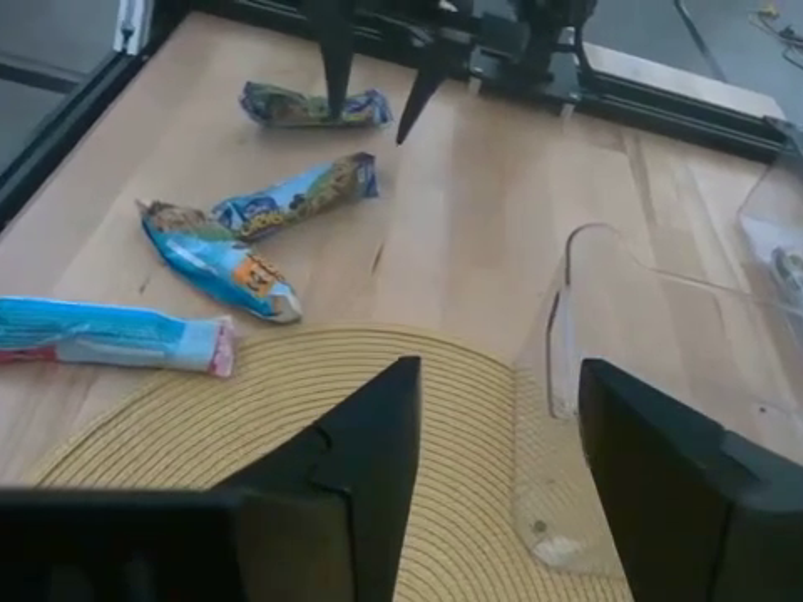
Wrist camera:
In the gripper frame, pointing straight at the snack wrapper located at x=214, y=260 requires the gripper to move down.
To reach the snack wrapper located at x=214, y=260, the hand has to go left.
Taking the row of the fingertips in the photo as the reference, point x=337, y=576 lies below it.
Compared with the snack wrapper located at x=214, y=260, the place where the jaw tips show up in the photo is lower.
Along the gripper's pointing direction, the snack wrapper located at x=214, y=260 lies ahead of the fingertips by 22.3cm.
